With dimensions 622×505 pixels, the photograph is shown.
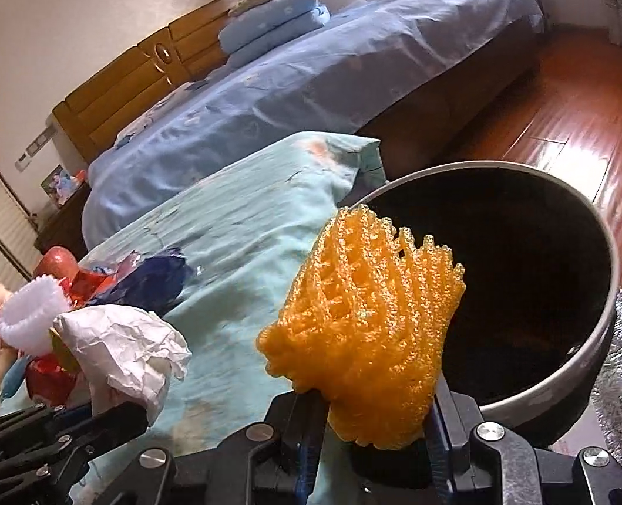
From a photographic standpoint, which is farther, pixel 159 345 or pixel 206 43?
pixel 206 43

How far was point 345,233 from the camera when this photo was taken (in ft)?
0.40

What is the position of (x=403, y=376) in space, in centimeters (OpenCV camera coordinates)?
(2.3, 3.1, 8.5)

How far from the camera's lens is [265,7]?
1.45 metres

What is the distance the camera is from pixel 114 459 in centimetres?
18.5

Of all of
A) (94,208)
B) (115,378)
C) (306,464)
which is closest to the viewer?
(306,464)

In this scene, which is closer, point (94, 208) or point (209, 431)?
point (209, 431)

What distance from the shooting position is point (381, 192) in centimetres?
27.4

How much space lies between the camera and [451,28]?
0.88m

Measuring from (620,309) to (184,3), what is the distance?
300.3 cm

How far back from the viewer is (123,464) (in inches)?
6.99

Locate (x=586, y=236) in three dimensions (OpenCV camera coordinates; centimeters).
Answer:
(16.6, -1.2, 17.4)

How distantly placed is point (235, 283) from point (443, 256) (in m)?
0.15

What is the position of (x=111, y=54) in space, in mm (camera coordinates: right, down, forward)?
(-1470, -1387, 1997)

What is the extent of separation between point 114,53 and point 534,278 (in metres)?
2.78

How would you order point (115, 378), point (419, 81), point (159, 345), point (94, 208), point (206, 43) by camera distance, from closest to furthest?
point (115, 378) → point (159, 345) → point (94, 208) → point (419, 81) → point (206, 43)

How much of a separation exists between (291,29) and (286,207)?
5.292ft

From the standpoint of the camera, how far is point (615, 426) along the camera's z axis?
24.1cm

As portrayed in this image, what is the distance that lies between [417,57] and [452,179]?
0.75m

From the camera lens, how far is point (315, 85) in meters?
0.71

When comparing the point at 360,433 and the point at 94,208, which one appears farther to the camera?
the point at 94,208

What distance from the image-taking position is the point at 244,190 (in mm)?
362

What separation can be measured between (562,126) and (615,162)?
0.27 m
